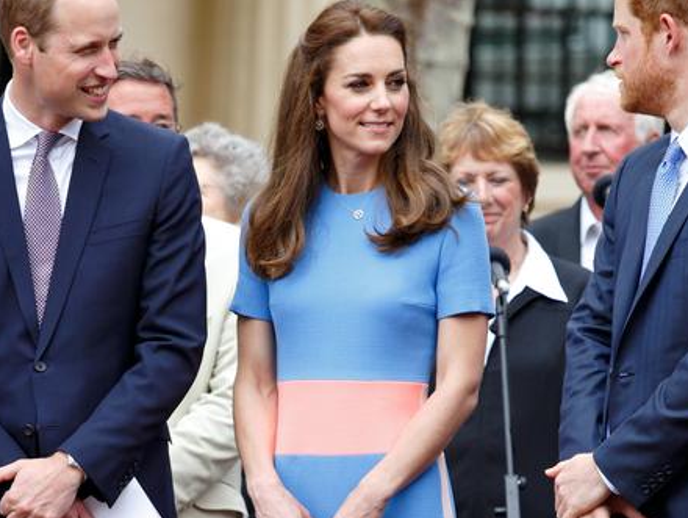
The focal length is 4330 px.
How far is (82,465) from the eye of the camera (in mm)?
10632

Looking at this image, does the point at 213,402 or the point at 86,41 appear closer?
the point at 86,41

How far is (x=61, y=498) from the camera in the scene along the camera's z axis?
1063 centimetres

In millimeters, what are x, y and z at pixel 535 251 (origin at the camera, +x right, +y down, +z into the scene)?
(640, -26, 14451)

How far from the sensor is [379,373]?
11.2 m

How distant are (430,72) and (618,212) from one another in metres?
12.4

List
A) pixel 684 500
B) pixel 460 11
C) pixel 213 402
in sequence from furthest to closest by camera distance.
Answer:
1. pixel 460 11
2. pixel 213 402
3. pixel 684 500

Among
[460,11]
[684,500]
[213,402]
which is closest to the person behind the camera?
[684,500]

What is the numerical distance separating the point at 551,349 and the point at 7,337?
3.37 m

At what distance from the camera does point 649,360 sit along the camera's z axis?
10.4m

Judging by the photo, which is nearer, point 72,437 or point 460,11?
point 72,437

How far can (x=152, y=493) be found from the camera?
11.1 m

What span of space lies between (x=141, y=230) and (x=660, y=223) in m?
1.37

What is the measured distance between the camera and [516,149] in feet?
49.4

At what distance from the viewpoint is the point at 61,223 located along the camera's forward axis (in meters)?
11.0

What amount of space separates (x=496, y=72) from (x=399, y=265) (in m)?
22.2

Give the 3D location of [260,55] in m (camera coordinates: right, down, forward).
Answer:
(-0.53, -1.30, 27.67)

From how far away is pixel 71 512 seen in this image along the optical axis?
10.8m

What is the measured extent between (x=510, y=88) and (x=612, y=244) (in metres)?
22.3

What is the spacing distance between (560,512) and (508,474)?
218 cm

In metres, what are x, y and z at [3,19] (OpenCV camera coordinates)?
(-0.88, -0.62, 11.22)

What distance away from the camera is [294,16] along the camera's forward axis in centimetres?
2725

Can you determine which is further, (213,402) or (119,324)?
(213,402)
